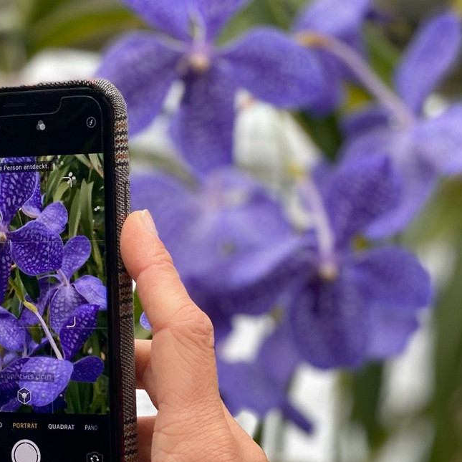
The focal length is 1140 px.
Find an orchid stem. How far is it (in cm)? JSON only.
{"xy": [360, 73], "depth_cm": 46.7}
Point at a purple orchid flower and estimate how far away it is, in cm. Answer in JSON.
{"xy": [422, 133], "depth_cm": 45.8}
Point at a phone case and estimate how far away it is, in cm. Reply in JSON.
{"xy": [122, 292], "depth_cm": 36.3}
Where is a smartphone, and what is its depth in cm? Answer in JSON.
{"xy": [29, 306], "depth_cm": 36.7}
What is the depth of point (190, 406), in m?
0.340
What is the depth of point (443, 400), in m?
0.622
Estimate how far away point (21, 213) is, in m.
0.369
